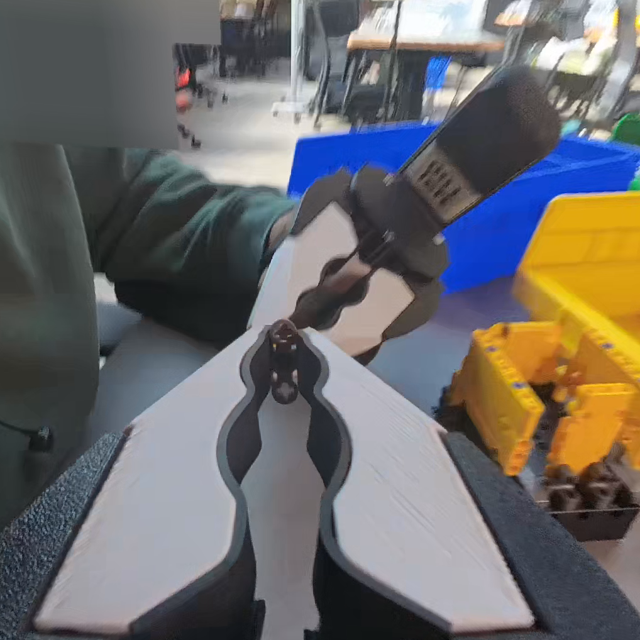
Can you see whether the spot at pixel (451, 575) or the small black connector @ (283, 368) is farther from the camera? the small black connector @ (283, 368)
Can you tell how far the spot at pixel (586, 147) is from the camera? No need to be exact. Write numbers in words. fifty-eight centimetres
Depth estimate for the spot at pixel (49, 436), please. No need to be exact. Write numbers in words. twenty-five centimetres
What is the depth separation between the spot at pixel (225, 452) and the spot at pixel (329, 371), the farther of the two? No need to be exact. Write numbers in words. three centimetres
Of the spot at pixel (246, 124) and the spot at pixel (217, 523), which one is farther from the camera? the spot at pixel (246, 124)
